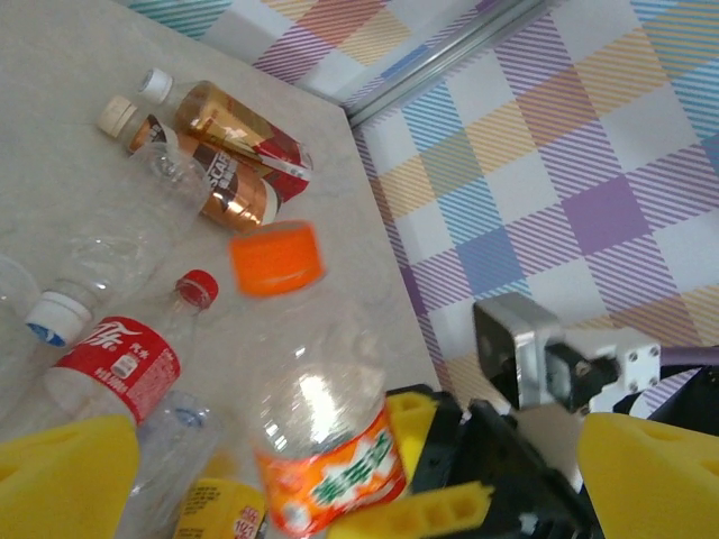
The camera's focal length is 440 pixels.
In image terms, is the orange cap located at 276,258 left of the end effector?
Yes
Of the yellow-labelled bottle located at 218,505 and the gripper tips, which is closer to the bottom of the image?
The yellow-labelled bottle located at 218,505 is closer to the bottom edge than the gripper tips.
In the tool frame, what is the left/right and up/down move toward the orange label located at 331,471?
Aligning the claw with the orange label located at 331,471 in the gripper frame takes 8 mm to the left and 56 mm down.
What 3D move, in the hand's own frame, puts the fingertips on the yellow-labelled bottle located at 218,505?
Go 87 mm to the left, 186 mm down and 118 mm forward.
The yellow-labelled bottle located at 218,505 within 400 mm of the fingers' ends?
Yes
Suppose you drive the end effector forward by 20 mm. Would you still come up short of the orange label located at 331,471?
Yes
